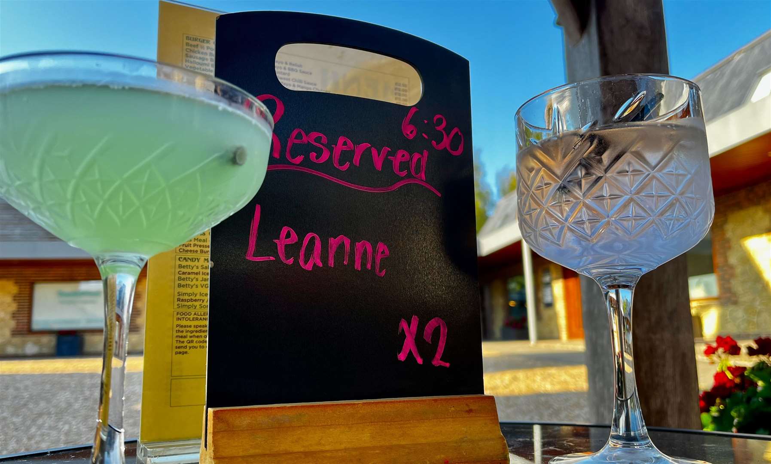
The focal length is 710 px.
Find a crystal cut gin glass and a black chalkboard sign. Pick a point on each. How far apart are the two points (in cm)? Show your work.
Crystal cut gin glass: at (614, 204), depth ≈ 36.5 cm
Black chalkboard sign: at (351, 215), depth ≈ 38.1 cm
Offset across the image ≈ 13.6 cm
Depth offset = 38.1 - 36.5 = 1.6 cm
Total distance = √(offset across the image² + depth offset²) = √(13.6² + 1.6²) = 13.7 cm
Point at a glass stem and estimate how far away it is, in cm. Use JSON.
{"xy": [623, 363], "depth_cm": 37.1}
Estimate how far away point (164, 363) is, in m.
0.409
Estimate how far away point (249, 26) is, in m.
0.369
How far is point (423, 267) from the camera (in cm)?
39.5
